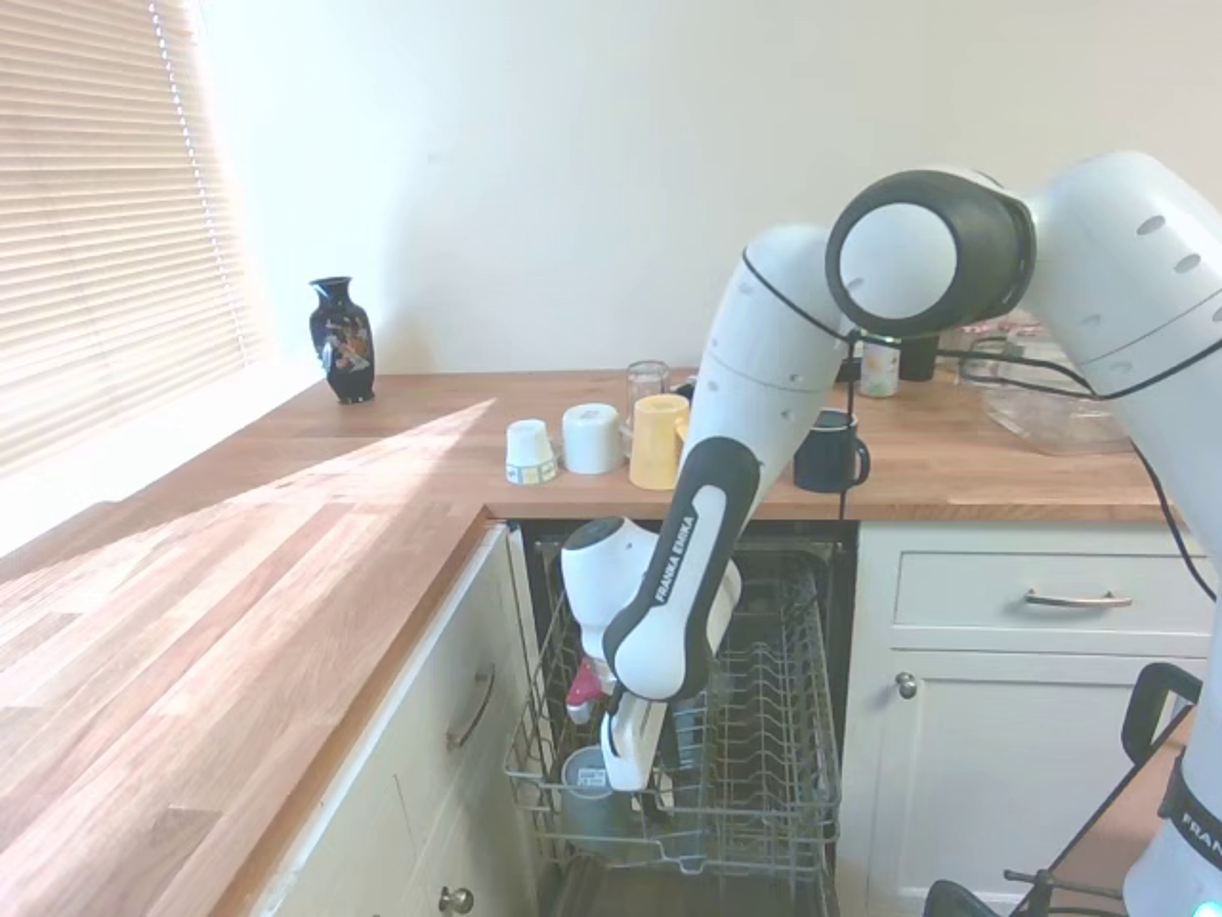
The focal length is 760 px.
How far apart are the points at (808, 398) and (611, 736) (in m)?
0.380
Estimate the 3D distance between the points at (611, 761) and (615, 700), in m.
0.059
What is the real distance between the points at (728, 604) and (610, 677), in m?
0.158
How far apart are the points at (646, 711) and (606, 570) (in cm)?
17.7
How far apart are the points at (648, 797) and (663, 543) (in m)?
0.353
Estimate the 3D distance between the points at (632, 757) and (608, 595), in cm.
16.2
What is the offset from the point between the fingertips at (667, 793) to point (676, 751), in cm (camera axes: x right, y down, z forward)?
1.3, -4.0, 2.5
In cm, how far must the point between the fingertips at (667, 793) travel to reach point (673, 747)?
5.1
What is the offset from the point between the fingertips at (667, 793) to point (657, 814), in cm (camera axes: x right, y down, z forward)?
-1.4, 0.0, -5.2
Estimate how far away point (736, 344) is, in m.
0.598
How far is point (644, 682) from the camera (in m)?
0.659
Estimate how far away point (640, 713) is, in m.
0.781
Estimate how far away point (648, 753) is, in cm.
78.6
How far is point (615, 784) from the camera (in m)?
0.764
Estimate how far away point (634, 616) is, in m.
0.654
